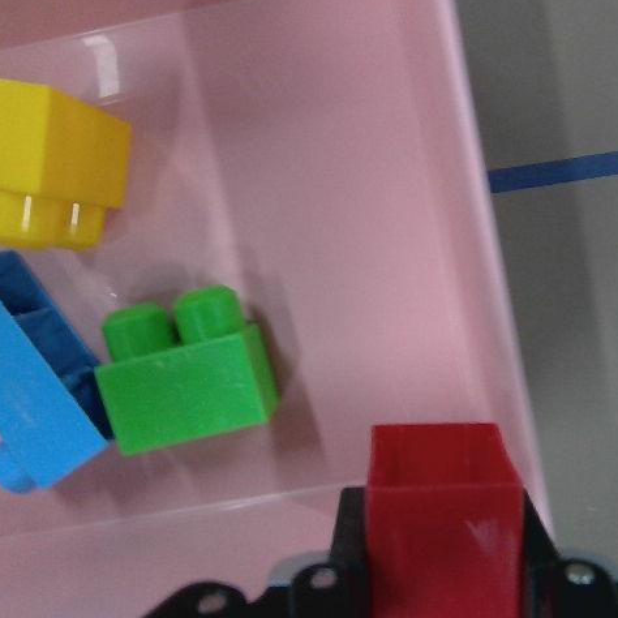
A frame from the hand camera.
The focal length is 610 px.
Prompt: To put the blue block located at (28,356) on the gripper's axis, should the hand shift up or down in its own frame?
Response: In the end effector's frame, the vertical direction toward the blue block located at (28,356) is up.

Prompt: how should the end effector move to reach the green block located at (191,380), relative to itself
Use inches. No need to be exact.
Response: 4 inches left, 1 inch up and 4 inches forward in the hand's frame.

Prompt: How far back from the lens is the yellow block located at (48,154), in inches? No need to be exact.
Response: I'd estimate 9 inches.

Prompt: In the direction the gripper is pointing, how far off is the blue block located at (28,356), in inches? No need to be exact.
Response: 4 inches in the pointing direction.

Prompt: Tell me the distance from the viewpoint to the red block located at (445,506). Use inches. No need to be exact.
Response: It's 5 inches away.

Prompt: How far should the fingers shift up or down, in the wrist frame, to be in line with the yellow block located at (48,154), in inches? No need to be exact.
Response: Just 4 inches up.

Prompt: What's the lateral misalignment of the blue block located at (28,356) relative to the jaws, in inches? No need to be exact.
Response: Approximately 6 inches left.

